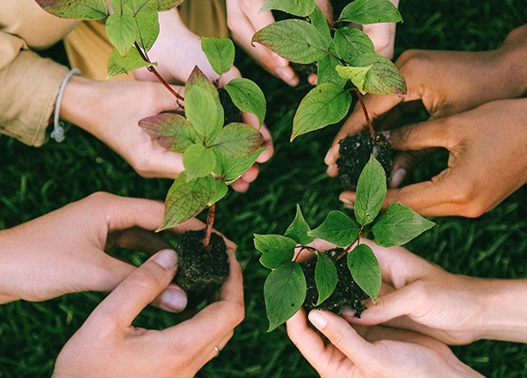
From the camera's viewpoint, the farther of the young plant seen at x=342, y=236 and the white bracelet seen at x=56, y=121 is the white bracelet.
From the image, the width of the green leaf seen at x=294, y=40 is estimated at 26 mm.
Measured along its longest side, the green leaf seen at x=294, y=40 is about 46 mm.
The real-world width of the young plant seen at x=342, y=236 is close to 107 mm.
